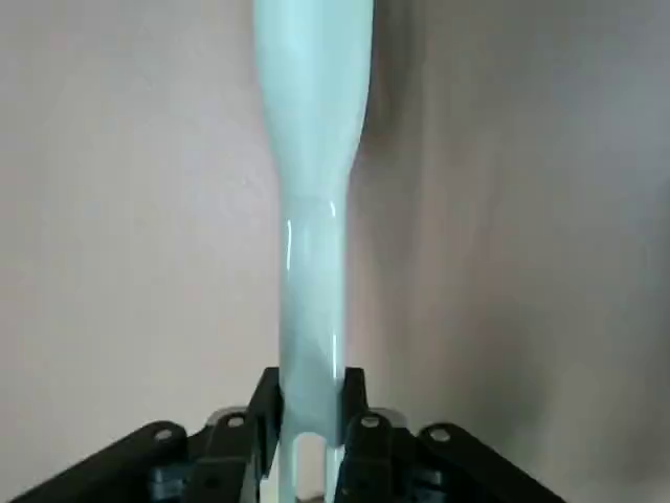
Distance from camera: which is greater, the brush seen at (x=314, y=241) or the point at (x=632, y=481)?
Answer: The point at (x=632, y=481).
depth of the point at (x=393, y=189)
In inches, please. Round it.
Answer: 12 in.
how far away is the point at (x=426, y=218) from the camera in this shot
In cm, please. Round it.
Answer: 31 cm.
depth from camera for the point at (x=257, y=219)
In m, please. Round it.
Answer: 0.30 m.
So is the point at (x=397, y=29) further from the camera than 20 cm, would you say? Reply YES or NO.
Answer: YES.
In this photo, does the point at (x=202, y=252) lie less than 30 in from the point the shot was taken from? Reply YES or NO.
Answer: YES.
